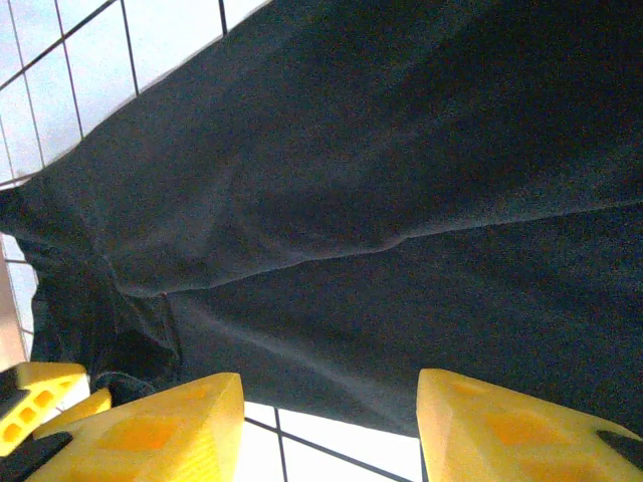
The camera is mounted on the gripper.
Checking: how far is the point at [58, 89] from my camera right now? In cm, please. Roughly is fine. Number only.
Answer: 35
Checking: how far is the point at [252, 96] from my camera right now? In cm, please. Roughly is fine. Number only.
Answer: 21
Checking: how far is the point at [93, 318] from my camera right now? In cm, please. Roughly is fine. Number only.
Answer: 37
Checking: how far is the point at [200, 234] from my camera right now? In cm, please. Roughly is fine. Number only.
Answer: 25
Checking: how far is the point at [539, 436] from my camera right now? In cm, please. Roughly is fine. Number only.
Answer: 7
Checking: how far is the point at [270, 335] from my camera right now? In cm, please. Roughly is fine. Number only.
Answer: 23
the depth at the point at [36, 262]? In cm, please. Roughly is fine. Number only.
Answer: 44
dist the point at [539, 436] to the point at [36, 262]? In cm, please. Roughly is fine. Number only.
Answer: 51
